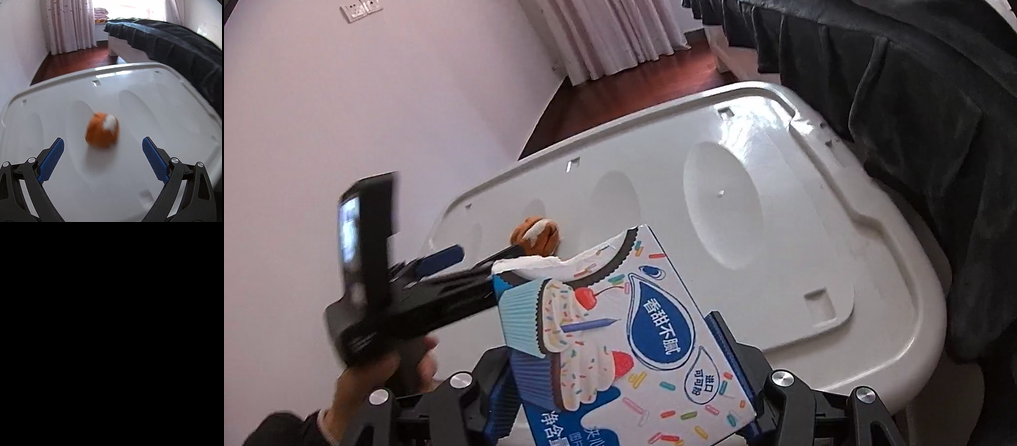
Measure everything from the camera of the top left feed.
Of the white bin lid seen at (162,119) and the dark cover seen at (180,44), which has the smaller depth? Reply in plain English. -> The white bin lid is in front.
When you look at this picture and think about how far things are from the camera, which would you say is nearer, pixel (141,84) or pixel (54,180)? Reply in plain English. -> That would be pixel (54,180).
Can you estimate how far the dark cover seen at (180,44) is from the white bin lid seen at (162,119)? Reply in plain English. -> approx 37.3 cm
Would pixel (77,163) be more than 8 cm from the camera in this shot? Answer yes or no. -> yes
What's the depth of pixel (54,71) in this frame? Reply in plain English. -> Roughly 110.9 cm.
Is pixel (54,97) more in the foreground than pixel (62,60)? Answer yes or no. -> yes
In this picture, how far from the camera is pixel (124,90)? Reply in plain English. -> The camera is 27.0 cm from pixel (124,90).
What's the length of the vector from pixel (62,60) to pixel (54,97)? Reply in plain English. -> 140.9 cm or so.
